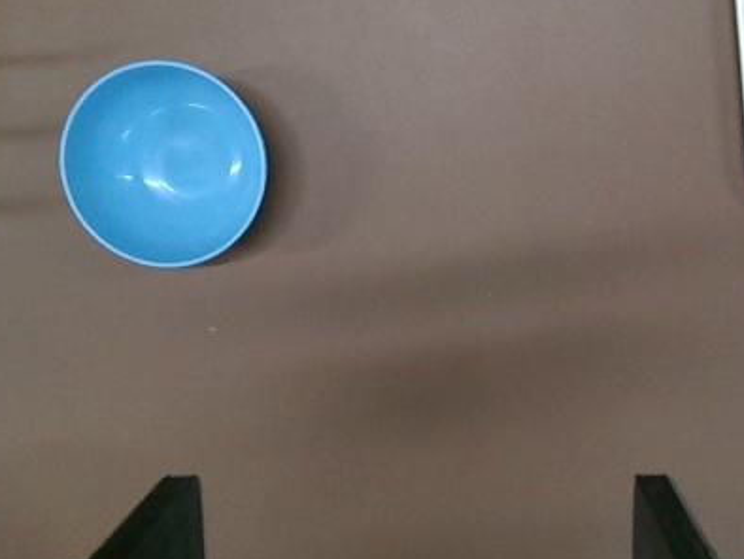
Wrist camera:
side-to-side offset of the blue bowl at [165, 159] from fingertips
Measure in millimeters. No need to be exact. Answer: Looks like 203 millimeters left.
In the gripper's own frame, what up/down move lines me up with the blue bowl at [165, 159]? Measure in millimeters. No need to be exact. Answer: The gripper should go 70 millimeters up.
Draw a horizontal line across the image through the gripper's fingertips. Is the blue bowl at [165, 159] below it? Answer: No.
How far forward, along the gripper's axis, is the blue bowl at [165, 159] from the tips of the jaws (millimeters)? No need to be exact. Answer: Roughly 357 millimeters.
